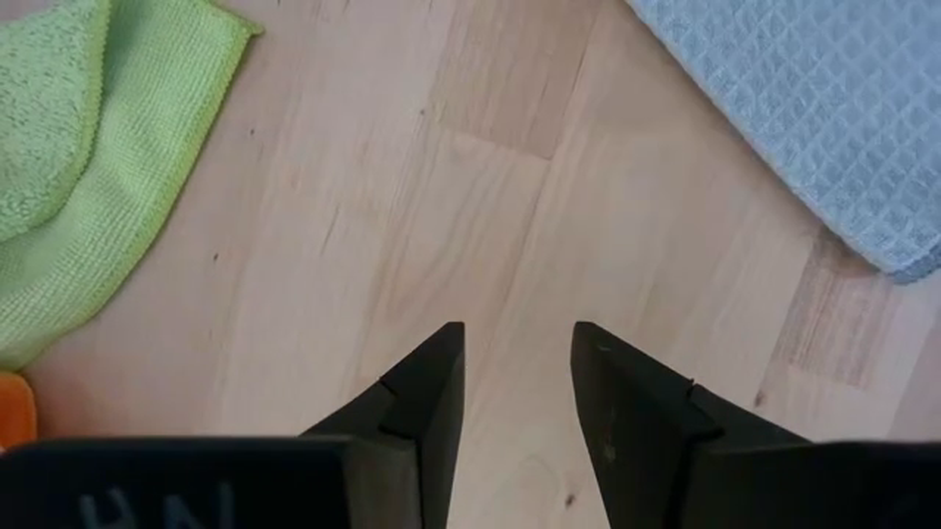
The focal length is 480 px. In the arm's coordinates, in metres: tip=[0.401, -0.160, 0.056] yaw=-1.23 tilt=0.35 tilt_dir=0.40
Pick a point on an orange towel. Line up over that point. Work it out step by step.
Orange towel: at (18, 404)
Going straight down, the gripper lands at: (508, 323)
Offset right in the picture ≈ -0.176 m
Offset up in the picture ≈ -0.029 m
Picture right, in the arm's axes = (cos(yaw), sin(yaw)) = (cos(-1.23), sin(-1.23)) = (0.334, -0.942)
Picture up, in the arm's axes = (-sin(yaw), cos(yaw)) = (0.942, 0.334)
Move = offset right × picture right + offset up × picture up = -0.176 × (0.334, -0.942) + (-0.029) × (0.942, 0.334) = (-0.086, 0.156) m
New position = tip + move = (0.401, -0.160) + (-0.086, 0.156) = (0.315, -0.004) m
Length of the move = √((-0.086)² + 0.156²) = 0.178 m
Lined up before moving (within 0.02 m)? 0.178 ≥ 0.02, so no
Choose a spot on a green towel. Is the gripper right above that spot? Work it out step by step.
Green towel: at (178, 38)
Going straight down, the gripper lands at: (508, 323)
Offset right in the picture ≈ -0.113 m
Offset up in the picture ≈ 0.100 m
Picture right, in the arm's axes = (cos(yaw), sin(yaw)) = (cos(-1.23), sin(-1.23)) = (0.334, -0.942)
Picture up, in the arm's axes = (-sin(yaw), cos(yaw)) = (0.942, 0.334)
Move = offset right × picture right + offset up × picture up = -0.113 × (0.334, -0.942) + 0.100 × (0.942, 0.334) = (0.056, 0.140) m
New position = tip + move = (0.401, -0.160) + (0.056, 0.140) = (0.457, -0.020) m
Length of the move = √(0.056² + 0.140²) = 0.151 m
Lined up (within 0.02 m)? 0.151 ≥ 0.02, so no
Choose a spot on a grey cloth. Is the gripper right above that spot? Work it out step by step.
Grey cloth: at (815, 68)
Going straight down, the gripper lands at: (508, 323)
Offset right in the picture ≈ 0.101 m
Offset up in the picture ≈ 0.085 m
Picture right, in the arm's axes = (cos(yaw), sin(yaw)) = (cos(-1.23), sin(-1.23)) = (0.334, -0.942)
Picture up, in the arm's axes = (-sin(yaw), cos(yaw)) = (0.942, 0.334)
Move = offset right × picture right + offset up × picture up = 0.101 × (0.334, -0.942) + 0.085 × (0.942, 0.334) = (0.114, -0.067) m
New position = tip + move = (0.401, -0.160) + (0.114, -0.067) = (0.515, -0.227) m
Length of the move = √(0.114² + (-0.067)²) = 0.132 m
Lined up (within 0.02 m)? 0.132 ≥ 0.02, so no
